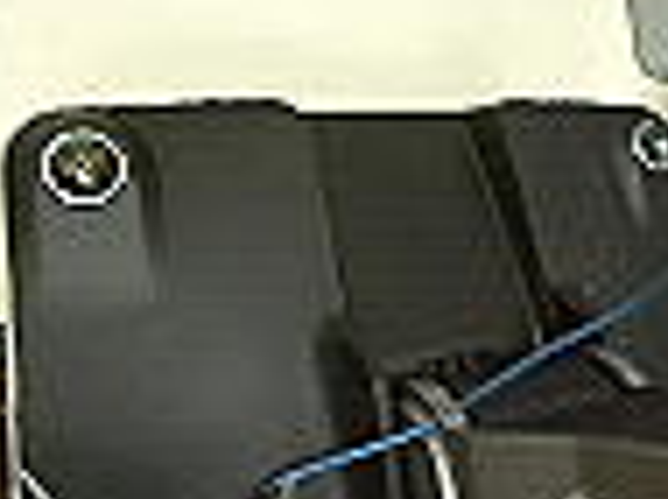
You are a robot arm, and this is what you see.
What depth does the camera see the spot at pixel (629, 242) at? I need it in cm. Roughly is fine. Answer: 60 centimeters
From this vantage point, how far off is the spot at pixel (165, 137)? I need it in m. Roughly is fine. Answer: 0.49 meters
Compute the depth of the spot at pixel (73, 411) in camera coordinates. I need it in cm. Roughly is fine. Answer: 43 centimeters
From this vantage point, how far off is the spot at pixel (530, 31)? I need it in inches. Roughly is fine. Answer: 37 inches
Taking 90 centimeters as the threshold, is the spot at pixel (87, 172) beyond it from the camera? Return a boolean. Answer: false
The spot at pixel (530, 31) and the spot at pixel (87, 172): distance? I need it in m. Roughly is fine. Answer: 0.72 meters
